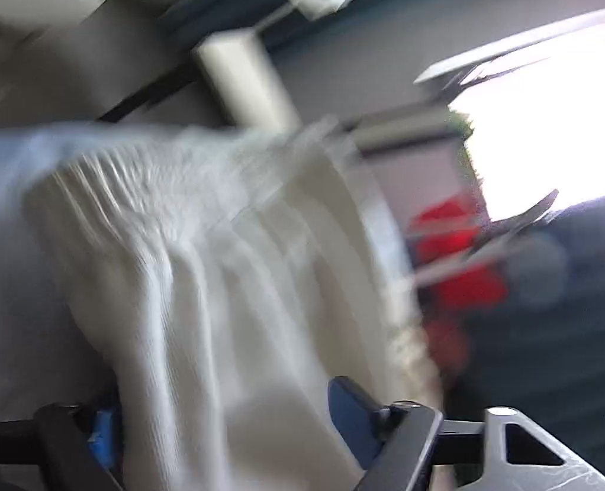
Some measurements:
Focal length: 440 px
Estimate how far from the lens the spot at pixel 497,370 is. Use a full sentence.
Measured from the camera, the spot at pixel 497,370 is 6.0 feet away.

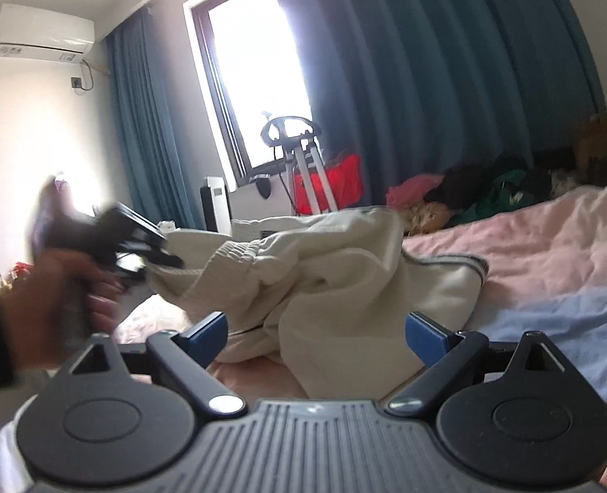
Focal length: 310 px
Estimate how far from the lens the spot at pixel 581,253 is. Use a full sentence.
Measured from the camera, the spot at pixel 581,253 is 1.0 feet away.

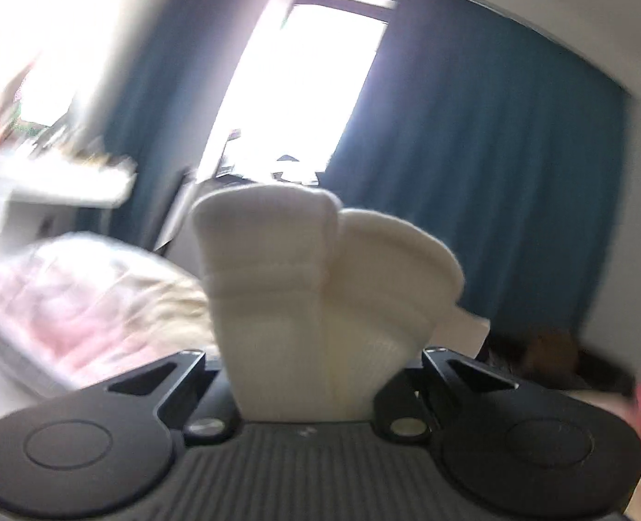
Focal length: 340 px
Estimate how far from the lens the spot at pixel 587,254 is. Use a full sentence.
Measured from the camera, the spot at pixel 587,254 is 5.4 feet away.

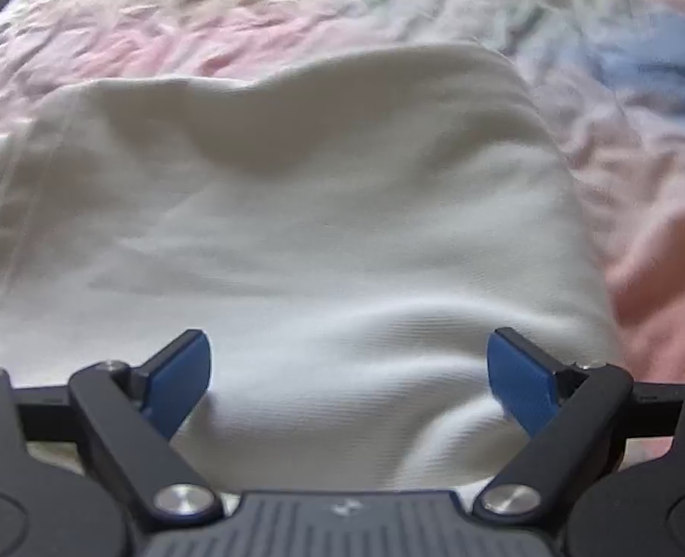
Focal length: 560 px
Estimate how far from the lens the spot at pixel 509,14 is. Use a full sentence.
Measured from the camera, the spot at pixel 509,14 is 1.2 feet away.

